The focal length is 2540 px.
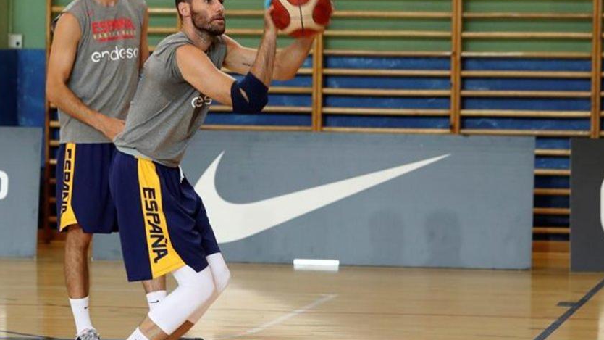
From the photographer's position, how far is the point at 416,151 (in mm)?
17064

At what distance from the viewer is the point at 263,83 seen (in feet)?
26.1

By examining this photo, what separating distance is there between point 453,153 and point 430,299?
3186mm

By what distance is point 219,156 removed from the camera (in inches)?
679

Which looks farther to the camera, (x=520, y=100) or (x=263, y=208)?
(x=520, y=100)

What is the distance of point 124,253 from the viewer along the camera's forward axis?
8607mm

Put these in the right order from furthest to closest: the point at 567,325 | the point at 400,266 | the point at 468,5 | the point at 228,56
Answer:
the point at 468,5 → the point at 400,266 → the point at 567,325 → the point at 228,56

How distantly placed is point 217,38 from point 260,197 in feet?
27.3

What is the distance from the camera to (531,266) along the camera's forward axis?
17796 mm

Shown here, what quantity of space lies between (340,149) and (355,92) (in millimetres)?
3249

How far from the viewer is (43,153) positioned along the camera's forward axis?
67.3ft

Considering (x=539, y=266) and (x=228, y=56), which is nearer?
(x=228, y=56)

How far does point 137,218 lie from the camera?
27.9 ft

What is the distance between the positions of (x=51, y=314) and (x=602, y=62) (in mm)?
8559

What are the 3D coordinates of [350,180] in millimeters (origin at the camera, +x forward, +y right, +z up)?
(17029, 323, -68)

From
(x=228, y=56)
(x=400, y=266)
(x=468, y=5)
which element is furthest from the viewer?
(x=468, y=5)

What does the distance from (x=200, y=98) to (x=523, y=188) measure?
860 cm

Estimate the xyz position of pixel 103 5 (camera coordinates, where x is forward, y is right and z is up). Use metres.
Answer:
(10.44, -0.82, 0.68)

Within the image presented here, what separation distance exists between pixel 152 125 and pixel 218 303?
5010 mm

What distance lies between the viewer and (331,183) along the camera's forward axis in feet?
55.9

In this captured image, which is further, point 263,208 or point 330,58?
point 330,58

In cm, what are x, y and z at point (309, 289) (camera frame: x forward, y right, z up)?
(1463, 4, -69)

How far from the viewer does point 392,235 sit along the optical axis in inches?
667
